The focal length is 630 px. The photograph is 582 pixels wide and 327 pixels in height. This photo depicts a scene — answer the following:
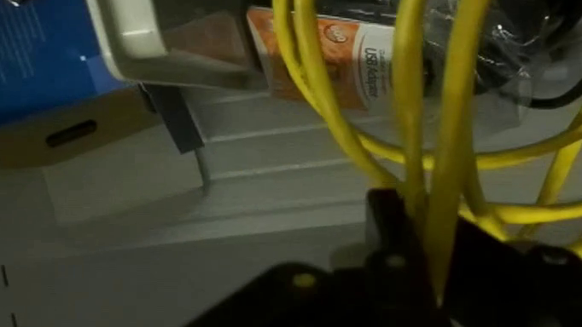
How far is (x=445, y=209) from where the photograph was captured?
13.4cm

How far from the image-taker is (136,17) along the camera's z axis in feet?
0.720

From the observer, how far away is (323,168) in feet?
1.420

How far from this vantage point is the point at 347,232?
1.435 feet

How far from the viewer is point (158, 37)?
221 mm
